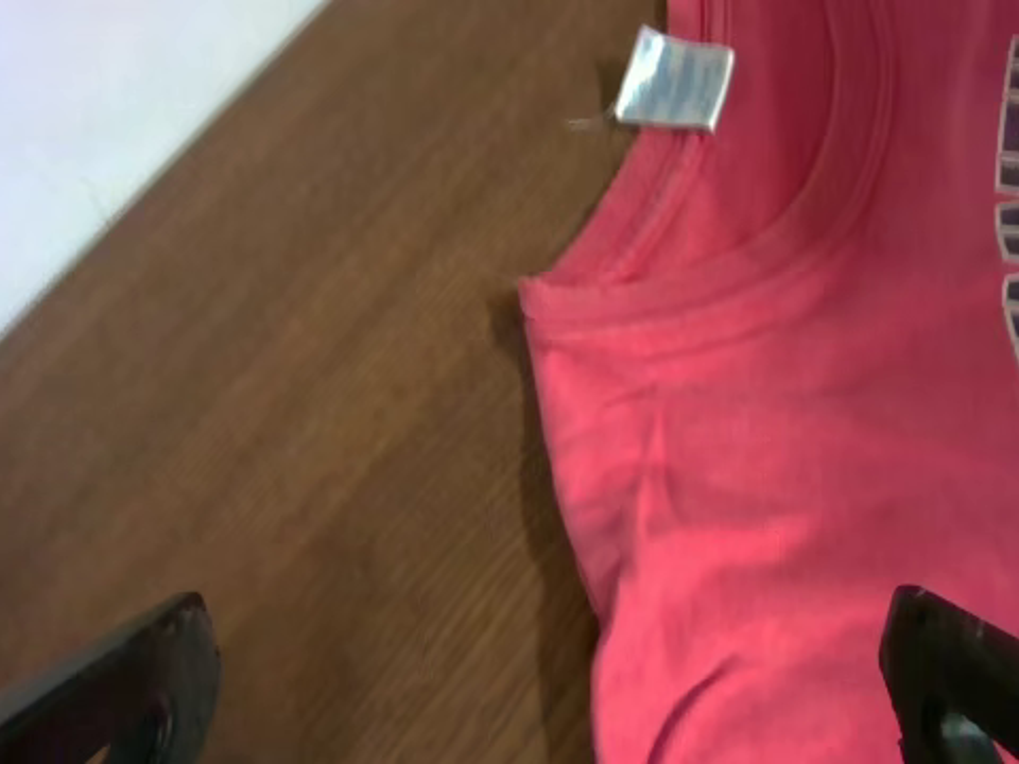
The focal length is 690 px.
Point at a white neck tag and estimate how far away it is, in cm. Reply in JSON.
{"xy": [671, 96], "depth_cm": 25.1}
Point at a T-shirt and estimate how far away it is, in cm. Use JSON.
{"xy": [879, 306], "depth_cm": 22.1}
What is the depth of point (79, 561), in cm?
23.3
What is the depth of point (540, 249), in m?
0.243
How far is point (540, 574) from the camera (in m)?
0.213
